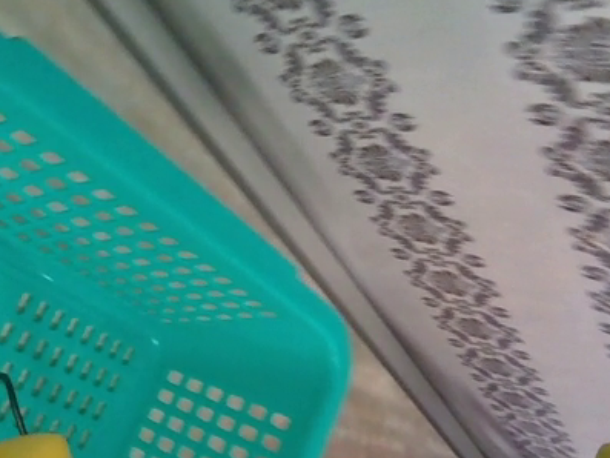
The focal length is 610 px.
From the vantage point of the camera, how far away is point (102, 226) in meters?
0.234

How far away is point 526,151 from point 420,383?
1.108 feet

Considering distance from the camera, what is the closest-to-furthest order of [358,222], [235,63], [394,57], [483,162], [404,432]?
[394,57]
[483,162]
[235,63]
[358,222]
[404,432]

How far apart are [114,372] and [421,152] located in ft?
0.655

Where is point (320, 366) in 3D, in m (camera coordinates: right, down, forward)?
(0.007, 0.065, 0.282)

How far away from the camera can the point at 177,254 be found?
239mm

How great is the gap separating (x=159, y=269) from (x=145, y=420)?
10.0 centimetres

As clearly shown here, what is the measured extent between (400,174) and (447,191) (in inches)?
1.17

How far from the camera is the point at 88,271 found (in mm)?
278

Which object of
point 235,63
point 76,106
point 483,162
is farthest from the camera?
point 235,63

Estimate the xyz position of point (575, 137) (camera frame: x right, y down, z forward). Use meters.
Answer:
(0.122, -0.041, 0.269)

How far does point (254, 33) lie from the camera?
32.2 centimetres

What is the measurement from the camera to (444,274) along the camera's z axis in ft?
1.378

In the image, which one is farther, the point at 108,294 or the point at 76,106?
the point at 108,294

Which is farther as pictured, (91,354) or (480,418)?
(480,418)

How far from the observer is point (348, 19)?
0.282m

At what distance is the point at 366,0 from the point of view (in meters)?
0.269

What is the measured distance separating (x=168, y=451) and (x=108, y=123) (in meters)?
0.179

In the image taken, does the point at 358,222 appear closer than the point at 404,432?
Yes

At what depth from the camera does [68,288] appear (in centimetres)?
28.8

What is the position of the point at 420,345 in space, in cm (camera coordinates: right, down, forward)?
(10.4, 10.5, 53.8)

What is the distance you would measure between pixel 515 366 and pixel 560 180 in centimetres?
23.4

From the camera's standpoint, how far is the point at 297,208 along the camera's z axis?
42.8cm
